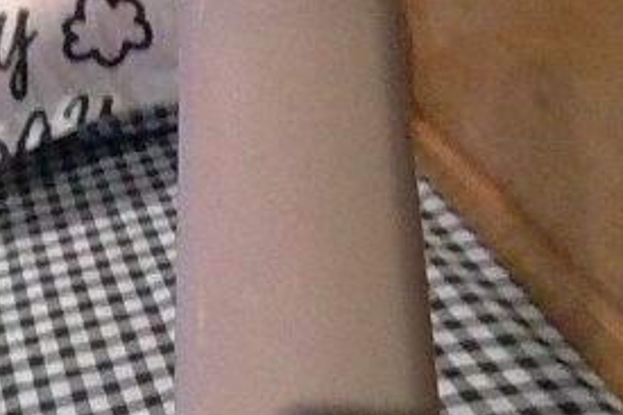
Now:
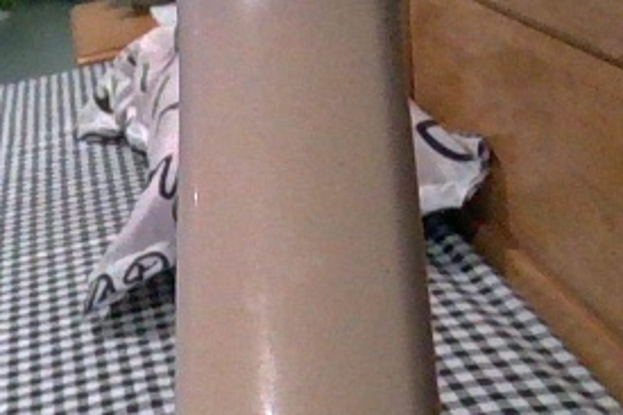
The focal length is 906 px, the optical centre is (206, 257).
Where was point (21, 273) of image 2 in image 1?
out of view
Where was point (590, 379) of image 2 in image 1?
[508, 283]
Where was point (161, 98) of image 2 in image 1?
out of view
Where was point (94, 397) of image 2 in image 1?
out of view
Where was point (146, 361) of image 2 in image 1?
out of view
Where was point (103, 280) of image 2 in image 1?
out of view
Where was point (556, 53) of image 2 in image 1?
out of view
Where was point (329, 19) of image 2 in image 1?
moved
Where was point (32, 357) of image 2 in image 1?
out of view
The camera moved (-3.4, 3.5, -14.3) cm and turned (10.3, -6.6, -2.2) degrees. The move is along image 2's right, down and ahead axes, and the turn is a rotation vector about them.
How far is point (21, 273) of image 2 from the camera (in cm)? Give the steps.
Match in image 1: out of view, so can't triangulate
Estimated depth ≈ 102.7 cm
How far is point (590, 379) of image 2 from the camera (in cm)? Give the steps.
Match in image 1: (508, 283)
Lens distortion: small
Corrected for the turn = (508, 283) rotated by (-10.3, 6.6, 2.2) degrees = (634, 469)
Disparity in y = 469 - 379 = 90 px
Pixels from centre = 469 - 257 = 212 px
Depth = (focal length * move down - pixels from centre * move ahead) / disparity = (906 * 3.5 - 212 * (-14.3)) / 90 = (3171 - (-3031.6)) / 90 = 6202.6 / 90 = 68.9 cm
